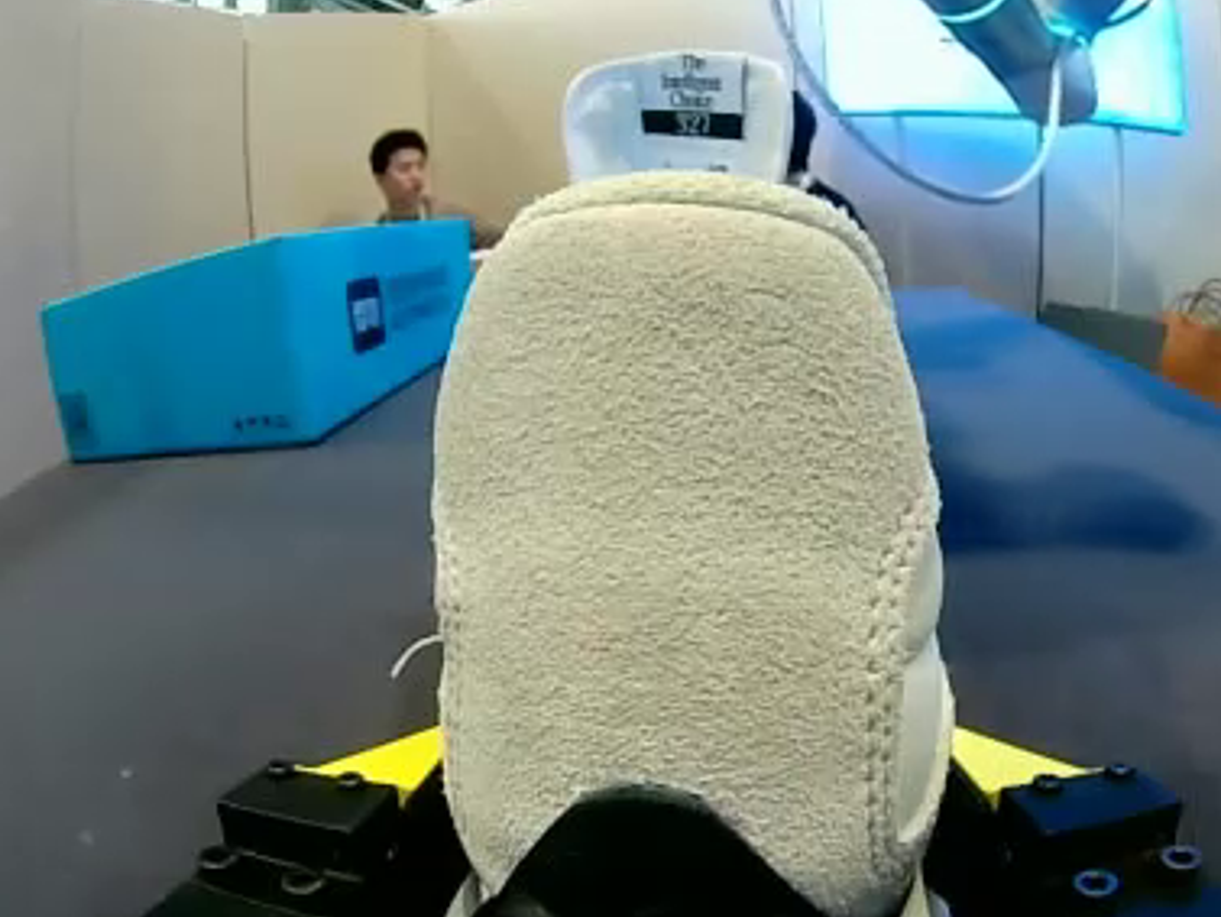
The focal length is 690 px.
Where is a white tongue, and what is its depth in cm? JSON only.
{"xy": [691, 500], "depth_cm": 7.2}
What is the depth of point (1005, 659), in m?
0.181
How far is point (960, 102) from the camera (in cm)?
159.0
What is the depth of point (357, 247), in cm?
45.7
